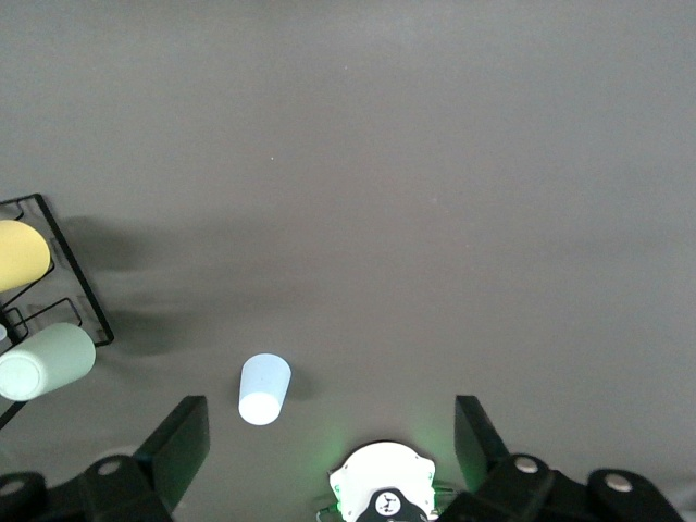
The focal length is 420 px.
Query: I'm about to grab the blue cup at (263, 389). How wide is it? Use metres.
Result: 0.067 m.
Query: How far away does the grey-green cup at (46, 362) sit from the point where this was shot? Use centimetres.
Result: 45.9 cm.
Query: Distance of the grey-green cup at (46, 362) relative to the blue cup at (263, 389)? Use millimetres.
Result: 254 mm.
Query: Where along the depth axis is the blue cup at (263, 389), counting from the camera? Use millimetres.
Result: 577 mm.
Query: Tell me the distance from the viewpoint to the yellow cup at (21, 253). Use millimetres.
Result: 454 mm.
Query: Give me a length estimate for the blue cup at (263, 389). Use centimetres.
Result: 10.8 cm.
